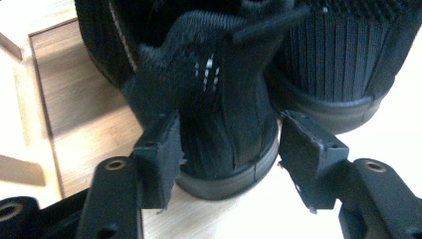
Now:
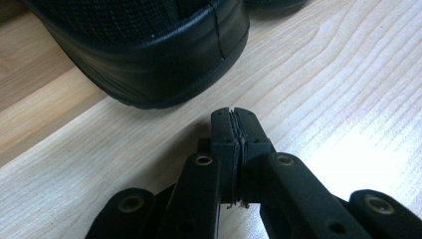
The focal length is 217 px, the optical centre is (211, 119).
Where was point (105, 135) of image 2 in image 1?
[176, 205]
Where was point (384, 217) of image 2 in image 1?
on the gripper
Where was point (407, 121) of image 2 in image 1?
out of view
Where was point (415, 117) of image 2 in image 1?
out of view
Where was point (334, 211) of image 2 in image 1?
on the gripper
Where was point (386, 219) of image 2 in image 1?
on the gripper
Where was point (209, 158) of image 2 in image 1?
on the gripper
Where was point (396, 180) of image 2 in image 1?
out of view
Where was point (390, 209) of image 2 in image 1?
on the gripper
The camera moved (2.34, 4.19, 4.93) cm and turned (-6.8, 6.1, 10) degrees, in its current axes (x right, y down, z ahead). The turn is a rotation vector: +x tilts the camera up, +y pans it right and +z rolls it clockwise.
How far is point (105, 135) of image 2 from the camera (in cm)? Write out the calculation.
Match in image 1: (176, 205)
Lens distortion: small
Corrected for the turn = (176, 205) rotated by (6.8, -6.1, -10) degrees = (167, 184)
Shift in x = 167 − 105 = 62 px
Pixels from centre = 167 − 211 = -44 px
Depth = (focal length × move right − pixels from centre × move ahead) / shift = (217 × 2.34 − (-44) × 4.93) / 62 = (507.78 − (-216.92)) / 62 = 724.7 / 62 = 11.7 cm
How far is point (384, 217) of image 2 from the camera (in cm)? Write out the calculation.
Match in image 1: it moves with the camera, so can't triangulate
Depth by eye ≈ 5.2 cm
